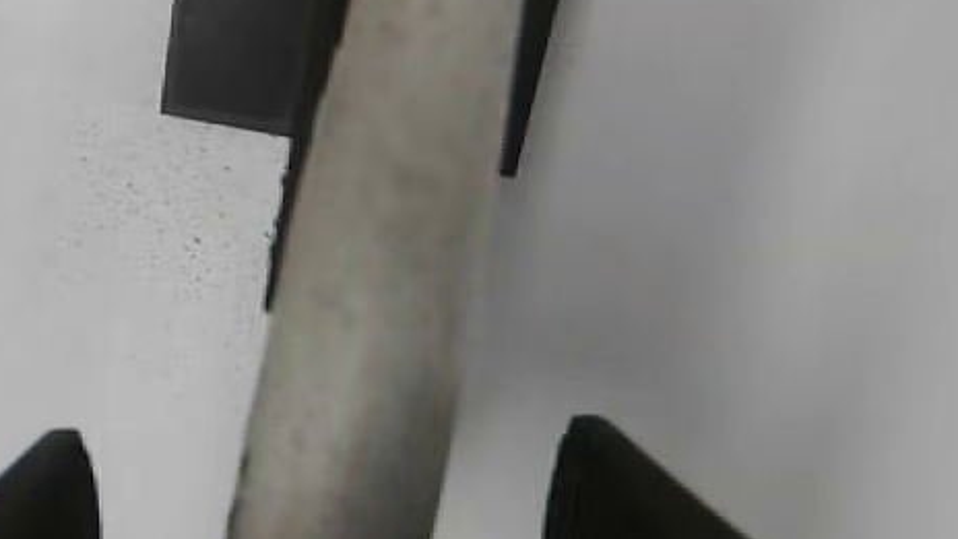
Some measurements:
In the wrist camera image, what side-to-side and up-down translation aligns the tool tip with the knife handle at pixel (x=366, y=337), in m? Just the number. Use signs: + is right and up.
+0.003, +0.037

